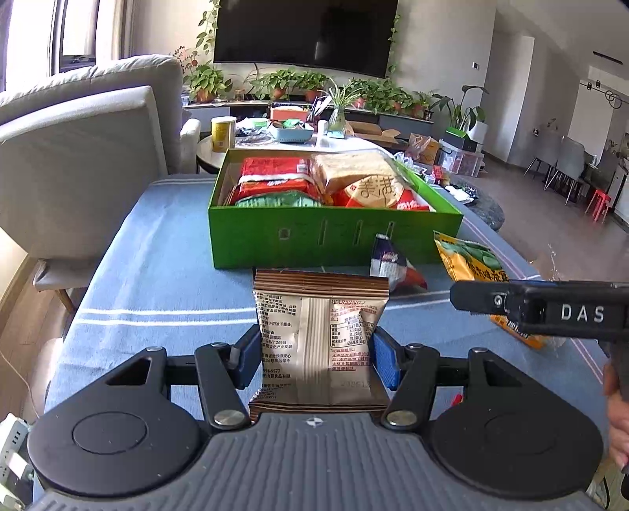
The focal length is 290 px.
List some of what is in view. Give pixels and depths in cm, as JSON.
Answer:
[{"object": "green box", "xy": [334, 240], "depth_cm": 28.6}, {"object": "table", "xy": [157, 275], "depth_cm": 26.1}]

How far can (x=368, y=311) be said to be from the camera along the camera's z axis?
0.139 metres

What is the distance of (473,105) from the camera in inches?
103.02

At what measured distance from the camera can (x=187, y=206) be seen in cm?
37.7

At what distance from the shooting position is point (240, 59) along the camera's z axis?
6.188 ft

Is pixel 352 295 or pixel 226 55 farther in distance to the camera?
pixel 226 55

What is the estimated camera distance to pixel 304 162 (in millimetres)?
361

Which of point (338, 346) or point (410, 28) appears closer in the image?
point (338, 346)

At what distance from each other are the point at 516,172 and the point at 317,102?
11.669ft

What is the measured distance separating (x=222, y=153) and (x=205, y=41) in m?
1.700

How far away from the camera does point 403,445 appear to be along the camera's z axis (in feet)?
0.163

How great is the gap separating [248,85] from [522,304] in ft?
8.367

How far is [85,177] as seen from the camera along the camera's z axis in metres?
0.427

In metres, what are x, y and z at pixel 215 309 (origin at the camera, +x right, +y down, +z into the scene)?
(-0.083, 0.039, 0.239)

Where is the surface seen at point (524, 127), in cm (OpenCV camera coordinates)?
(304.0, -196.3, 308.1)

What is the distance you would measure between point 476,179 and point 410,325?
2.921 metres

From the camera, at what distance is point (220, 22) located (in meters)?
1.627

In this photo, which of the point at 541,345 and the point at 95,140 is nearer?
the point at 541,345
